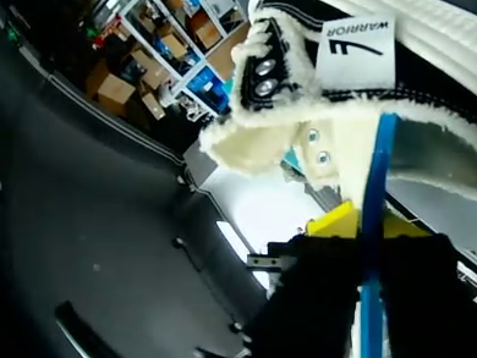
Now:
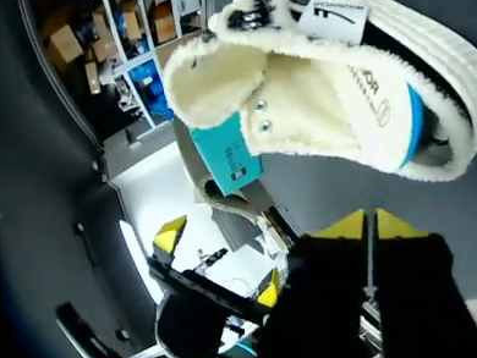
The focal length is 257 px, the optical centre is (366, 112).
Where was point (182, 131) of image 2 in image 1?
hidden
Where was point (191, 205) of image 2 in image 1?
[283, 186]
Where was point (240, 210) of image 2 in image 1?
hidden
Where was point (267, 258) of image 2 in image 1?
hidden
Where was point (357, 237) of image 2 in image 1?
on the gripper
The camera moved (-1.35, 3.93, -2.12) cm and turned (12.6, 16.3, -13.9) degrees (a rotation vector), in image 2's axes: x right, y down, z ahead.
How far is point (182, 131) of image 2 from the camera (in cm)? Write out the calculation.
Match in image 1: hidden, so can't triangulate
Depth: about 176.1 cm
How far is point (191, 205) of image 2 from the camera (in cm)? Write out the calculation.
Match in image 1: (283, 186)
Lens distortion: too large to triangulate
Depth: about 270.4 cm
